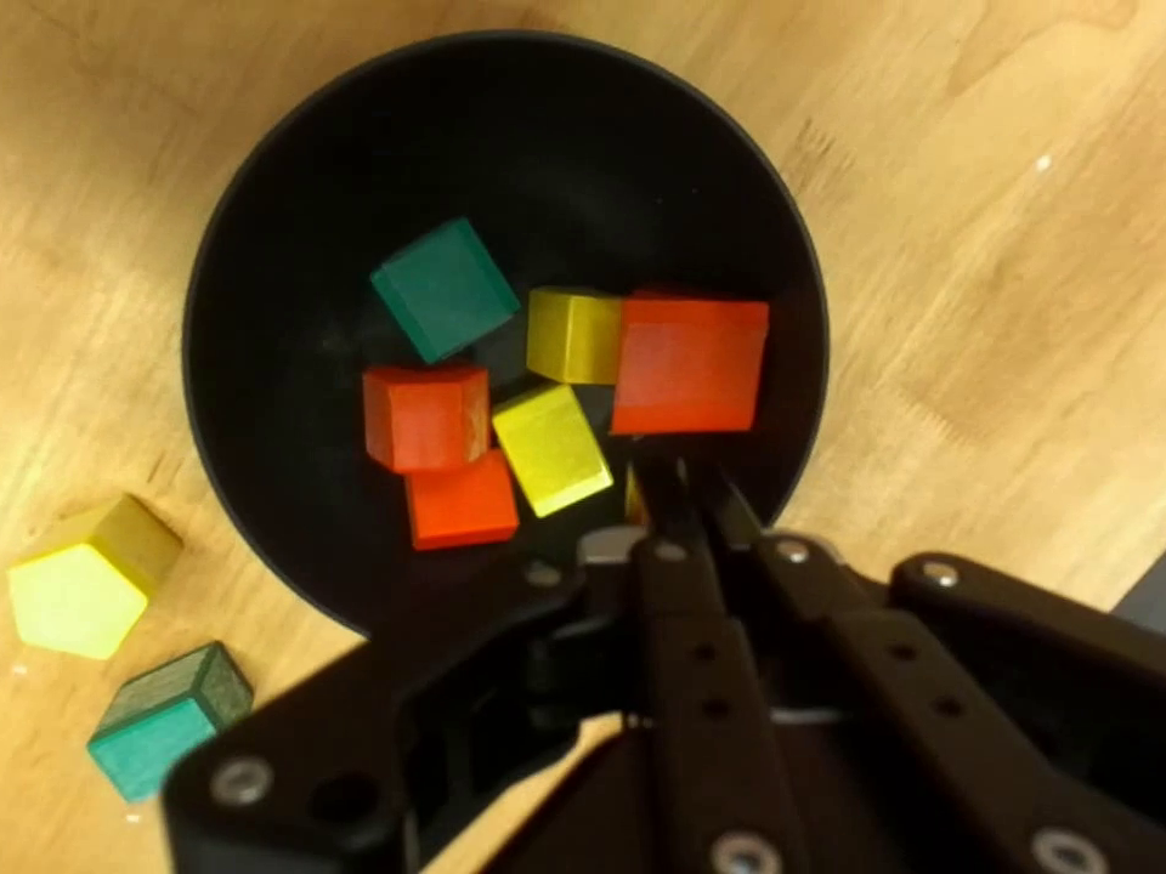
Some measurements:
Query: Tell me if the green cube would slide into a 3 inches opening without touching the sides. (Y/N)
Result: Y
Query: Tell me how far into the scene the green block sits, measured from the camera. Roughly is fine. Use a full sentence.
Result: The distance from the camera to the green block is 11 inches.
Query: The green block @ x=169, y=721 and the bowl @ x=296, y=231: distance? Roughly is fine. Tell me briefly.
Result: Straight-line distance, the green block to the bowl: 6 inches.
